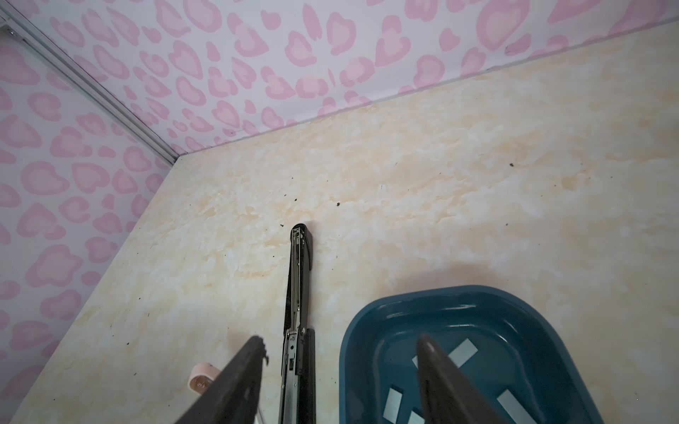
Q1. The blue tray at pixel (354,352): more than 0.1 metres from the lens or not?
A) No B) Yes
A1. B) Yes

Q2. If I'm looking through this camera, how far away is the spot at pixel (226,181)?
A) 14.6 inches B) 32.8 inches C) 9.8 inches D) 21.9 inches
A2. D) 21.9 inches

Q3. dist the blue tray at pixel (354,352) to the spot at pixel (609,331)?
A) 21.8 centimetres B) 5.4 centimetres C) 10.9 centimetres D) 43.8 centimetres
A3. A) 21.8 centimetres

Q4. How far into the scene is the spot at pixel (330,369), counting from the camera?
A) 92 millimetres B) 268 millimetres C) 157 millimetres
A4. B) 268 millimetres

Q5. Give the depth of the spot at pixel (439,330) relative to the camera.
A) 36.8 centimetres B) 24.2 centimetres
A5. B) 24.2 centimetres

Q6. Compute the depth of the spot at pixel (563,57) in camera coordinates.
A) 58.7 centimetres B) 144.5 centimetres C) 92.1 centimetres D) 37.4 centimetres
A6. D) 37.4 centimetres

